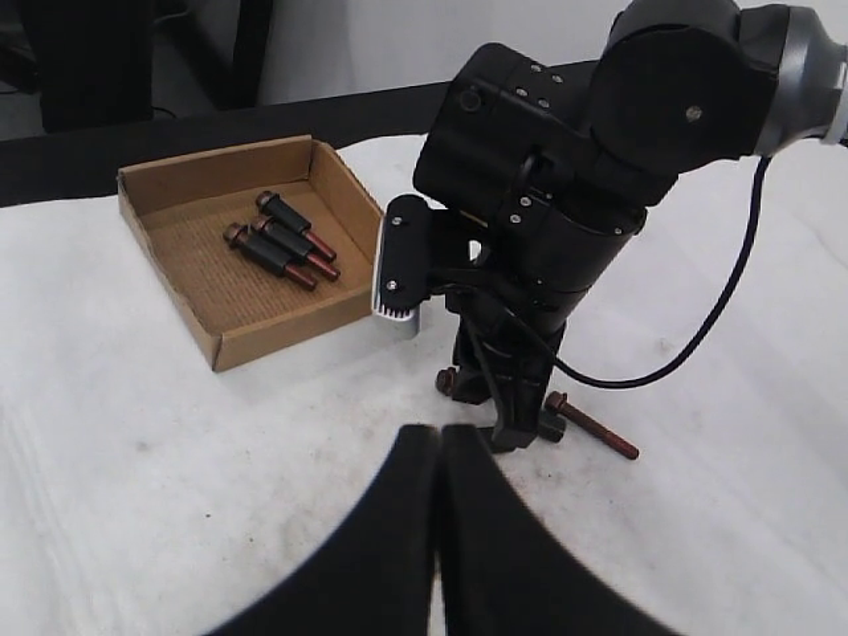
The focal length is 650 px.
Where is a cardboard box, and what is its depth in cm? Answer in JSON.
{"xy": [285, 333], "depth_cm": 42.3}
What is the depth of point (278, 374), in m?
0.426
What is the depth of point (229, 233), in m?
0.470
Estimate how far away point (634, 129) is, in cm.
27.7
